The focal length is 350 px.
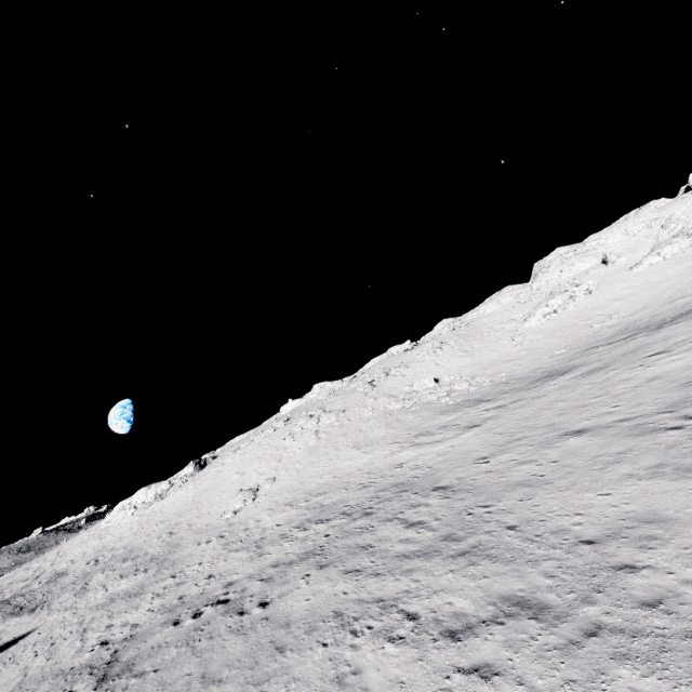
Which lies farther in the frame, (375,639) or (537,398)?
(537,398)

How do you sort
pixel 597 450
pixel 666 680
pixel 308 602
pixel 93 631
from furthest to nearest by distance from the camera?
1. pixel 93 631
2. pixel 597 450
3. pixel 308 602
4. pixel 666 680

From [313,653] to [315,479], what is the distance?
19.4m

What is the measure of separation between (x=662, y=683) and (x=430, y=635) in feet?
14.3

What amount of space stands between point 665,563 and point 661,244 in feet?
181

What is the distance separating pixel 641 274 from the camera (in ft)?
144

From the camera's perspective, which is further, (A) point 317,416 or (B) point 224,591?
(A) point 317,416

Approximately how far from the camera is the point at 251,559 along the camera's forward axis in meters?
18.5

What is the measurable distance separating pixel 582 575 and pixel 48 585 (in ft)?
133

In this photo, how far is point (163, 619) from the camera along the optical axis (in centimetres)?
1593

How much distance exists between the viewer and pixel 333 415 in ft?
129

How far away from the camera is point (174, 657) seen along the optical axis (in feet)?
39.4

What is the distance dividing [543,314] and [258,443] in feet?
135

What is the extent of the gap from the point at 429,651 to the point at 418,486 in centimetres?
983

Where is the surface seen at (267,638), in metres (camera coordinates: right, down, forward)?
(-2.44, 9.09, 10.75)

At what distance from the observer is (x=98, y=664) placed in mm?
14266

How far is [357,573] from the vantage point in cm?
1222

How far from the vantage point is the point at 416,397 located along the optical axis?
36062 mm

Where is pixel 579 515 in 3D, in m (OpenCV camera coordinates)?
(6.97, 5.06, 10.35)

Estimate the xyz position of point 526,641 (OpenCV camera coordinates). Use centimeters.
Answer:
(375, 616, 721)

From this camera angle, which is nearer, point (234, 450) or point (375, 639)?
point (375, 639)

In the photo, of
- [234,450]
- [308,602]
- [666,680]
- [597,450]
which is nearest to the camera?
[666,680]

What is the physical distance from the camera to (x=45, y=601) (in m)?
25.8
